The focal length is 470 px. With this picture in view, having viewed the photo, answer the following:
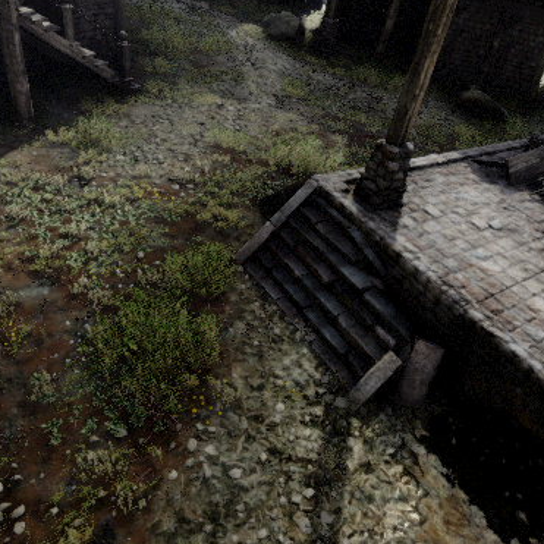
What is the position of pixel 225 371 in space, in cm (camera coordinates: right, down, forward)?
(-72, 154, 756)

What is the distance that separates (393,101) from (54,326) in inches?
624

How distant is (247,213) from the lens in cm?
1093

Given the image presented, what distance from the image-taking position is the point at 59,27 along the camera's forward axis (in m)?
11.7

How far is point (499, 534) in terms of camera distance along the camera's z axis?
6286mm

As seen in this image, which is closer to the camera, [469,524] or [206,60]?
[469,524]

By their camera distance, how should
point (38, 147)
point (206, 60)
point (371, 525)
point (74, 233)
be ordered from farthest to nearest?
point (206, 60), point (38, 147), point (74, 233), point (371, 525)

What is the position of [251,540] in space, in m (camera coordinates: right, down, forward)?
(-0.23, 3.16, 5.83)

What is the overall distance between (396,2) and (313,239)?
16352 millimetres

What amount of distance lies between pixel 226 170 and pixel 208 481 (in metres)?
7.99

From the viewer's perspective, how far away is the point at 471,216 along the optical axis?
30.6ft

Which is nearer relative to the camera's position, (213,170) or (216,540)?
(216,540)

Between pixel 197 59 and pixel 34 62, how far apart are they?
574 cm

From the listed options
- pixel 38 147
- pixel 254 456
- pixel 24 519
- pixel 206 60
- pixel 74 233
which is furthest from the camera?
pixel 206 60

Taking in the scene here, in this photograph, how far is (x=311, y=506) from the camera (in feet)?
20.4

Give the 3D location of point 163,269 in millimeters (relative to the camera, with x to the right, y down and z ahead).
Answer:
(-2037, -88, 9020)

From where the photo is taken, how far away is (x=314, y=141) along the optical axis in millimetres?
14308

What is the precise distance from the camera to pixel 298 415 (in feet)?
23.5

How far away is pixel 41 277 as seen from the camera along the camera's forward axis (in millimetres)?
8448

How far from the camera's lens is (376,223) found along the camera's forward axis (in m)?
8.47

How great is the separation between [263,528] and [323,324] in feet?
11.1

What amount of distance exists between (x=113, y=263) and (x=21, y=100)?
20.0 ft

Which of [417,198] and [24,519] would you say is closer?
[24,519]
